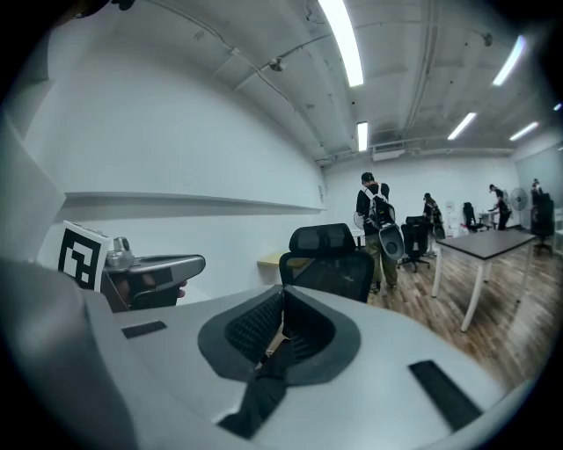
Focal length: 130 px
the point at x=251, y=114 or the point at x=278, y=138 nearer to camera The point at x=251, y=114.
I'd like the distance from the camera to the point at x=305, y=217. 304 centimeters.
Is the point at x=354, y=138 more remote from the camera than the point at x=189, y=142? Yes.
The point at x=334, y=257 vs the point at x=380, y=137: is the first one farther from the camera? No.
